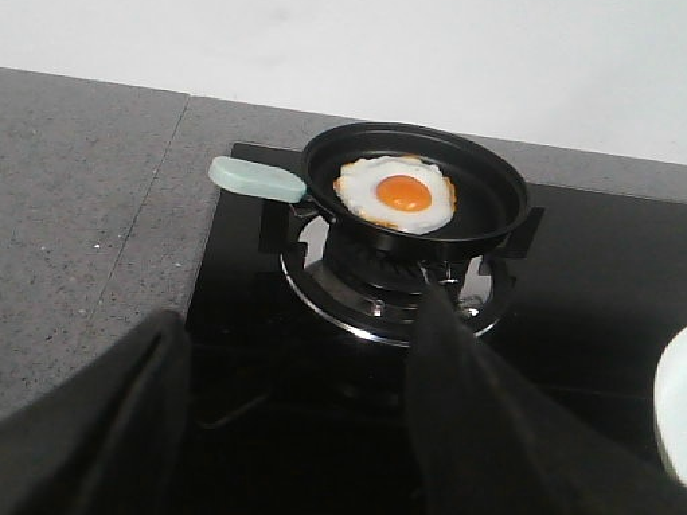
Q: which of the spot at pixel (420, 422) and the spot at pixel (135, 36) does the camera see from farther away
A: spot at pixel (135, 36)
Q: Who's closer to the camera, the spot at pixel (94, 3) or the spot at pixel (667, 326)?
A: spot at pixel (667, 326)
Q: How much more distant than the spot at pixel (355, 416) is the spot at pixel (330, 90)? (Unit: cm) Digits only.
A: 31.3
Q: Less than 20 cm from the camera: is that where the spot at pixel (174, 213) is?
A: no
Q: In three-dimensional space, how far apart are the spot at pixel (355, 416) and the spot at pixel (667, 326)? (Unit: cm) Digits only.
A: 26.8
